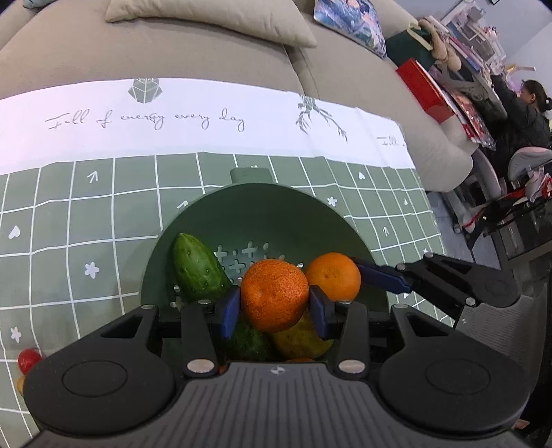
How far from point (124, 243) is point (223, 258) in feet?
0.312

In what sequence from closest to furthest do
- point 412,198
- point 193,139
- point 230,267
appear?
point 230,267, point 193,139, point 412,198

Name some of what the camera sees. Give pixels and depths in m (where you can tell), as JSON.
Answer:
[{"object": "rough-skinned orange", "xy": [274, 294], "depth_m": 0.135}, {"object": "green checked tabletop", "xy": [103, 220], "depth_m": 0.199}, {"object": "cucumber", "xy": [198, 269], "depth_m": 0.165}, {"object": "green colander", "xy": [262, 214], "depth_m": 0.221}, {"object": "red tomato", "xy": [28, 360]}]

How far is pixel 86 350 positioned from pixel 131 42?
18.39 inches

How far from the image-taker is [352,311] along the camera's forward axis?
0.314 feet

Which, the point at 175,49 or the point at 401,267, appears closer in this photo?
the point at 401,267

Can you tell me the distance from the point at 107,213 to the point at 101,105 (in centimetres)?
16.2

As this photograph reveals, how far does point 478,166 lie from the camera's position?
1.127 meters

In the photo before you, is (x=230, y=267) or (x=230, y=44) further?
(x=230, y=44)

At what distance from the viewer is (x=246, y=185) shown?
18.9cm

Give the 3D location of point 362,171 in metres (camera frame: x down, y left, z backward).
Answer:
(-0.098, -0.142, -0.403)

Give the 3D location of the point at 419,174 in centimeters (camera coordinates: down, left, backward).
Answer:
(-20.4, -52.0, -81.7)

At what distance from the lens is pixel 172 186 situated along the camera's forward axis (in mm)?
244

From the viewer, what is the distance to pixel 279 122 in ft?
1.178

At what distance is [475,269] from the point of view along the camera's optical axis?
14.7cm

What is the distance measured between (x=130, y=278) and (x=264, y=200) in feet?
0.443

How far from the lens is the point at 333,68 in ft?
1.743

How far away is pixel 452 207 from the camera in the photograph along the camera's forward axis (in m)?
1.350
